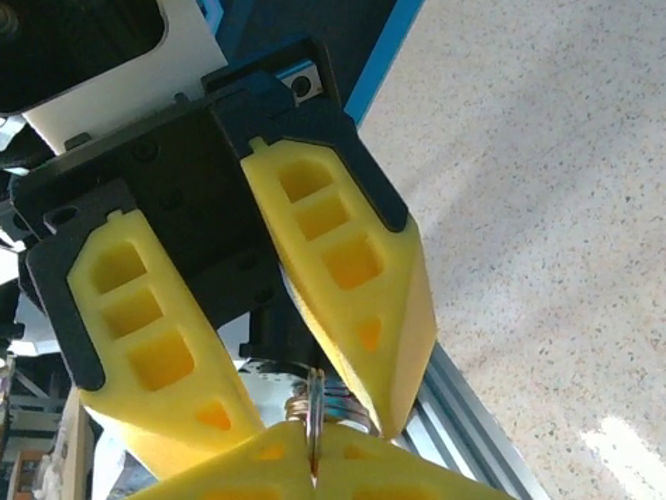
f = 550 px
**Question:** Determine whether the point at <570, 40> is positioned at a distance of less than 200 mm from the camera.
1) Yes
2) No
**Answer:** 2

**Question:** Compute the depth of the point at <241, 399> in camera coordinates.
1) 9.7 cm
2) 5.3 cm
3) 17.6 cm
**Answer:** 1

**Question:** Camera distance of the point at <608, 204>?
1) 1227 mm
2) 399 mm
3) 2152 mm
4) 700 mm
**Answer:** 2

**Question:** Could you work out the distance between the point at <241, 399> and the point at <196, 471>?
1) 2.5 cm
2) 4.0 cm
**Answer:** 1

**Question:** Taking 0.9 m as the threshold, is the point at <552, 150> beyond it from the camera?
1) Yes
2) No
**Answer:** 2

